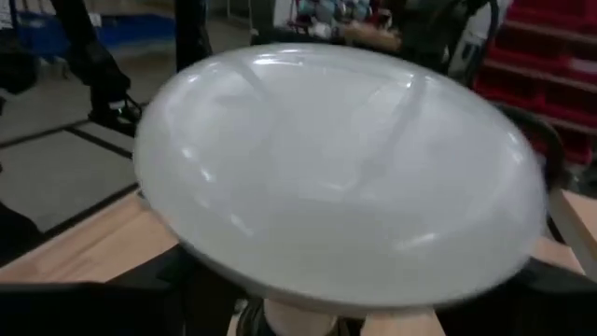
Query: Check which of pixel (x=8, y=57) and pixel (x=289, y=237) is farther from the camera.
Result: Pixel (x=8, y=57)
Query: Would pixel (x=252, y=212) be more than 0.15 m from the camera in this shot?
Result: No
Query: I'd like the distance from the camera to pixel (x=581, y=250).
Result: 0.594 m
Query: How far into the scene is pixel (x=311, y=224), counting from the camera?
Result: 0.062 m
Query: pixel (x=548, y=259) or pixel (x=432, y=35) nearer to camera
Result: Pixel (x=432, y=35)
Query: Distance, pixel (x=432, y=35) to pixel (x=8, y=57)?
Result: 0.584 m
Query: I'm wondering how far pixel (x=581, y=250) is from pixel (x=548, y=259).
Result: 0.132 m
